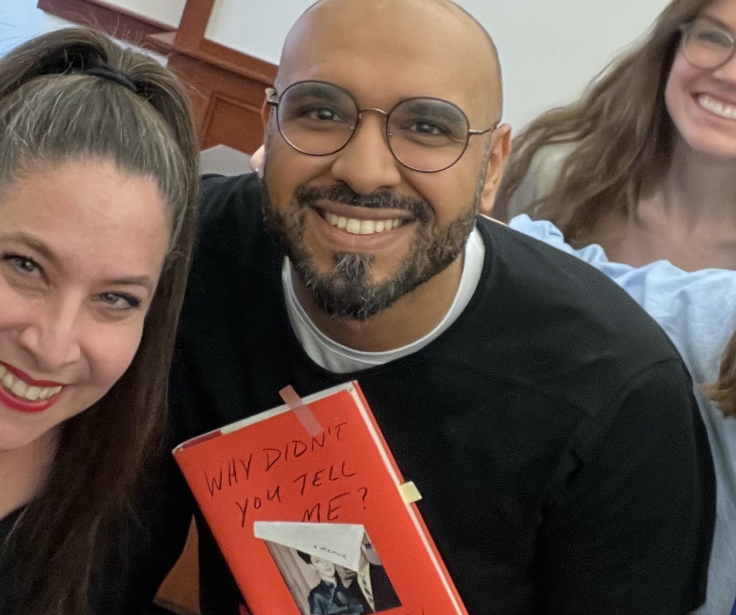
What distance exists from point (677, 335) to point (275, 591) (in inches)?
27.6

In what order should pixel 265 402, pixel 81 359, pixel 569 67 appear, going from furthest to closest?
pixel 569 67, pixel 265 402, pixel 81 359

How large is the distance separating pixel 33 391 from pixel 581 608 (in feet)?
2.36

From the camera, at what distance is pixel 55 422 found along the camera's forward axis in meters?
1.32

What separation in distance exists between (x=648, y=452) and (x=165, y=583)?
6.43 feet

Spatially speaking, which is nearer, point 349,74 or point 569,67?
point 349,74

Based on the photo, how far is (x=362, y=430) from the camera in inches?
54.4

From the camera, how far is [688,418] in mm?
1491

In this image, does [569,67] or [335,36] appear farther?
[569,67]

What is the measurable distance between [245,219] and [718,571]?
0.78 metres

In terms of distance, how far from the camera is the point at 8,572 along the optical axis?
136 centimetres

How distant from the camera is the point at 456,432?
1477mm

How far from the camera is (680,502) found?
4.84 ft

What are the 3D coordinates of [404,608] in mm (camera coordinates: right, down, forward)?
(45, 359, 1436)

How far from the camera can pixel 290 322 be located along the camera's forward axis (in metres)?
1.52

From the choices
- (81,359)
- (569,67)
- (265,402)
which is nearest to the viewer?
(81,359)

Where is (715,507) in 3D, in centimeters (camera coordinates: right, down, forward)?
(45, 26, 154)

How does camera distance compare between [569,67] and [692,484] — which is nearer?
[692,484]

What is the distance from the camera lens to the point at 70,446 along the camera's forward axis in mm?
1406

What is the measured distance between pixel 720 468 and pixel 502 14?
198 centimetres

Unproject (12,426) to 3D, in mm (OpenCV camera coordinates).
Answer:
(-382, 127, 1287)

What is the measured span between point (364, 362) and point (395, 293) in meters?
0.12

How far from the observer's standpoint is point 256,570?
148 cm
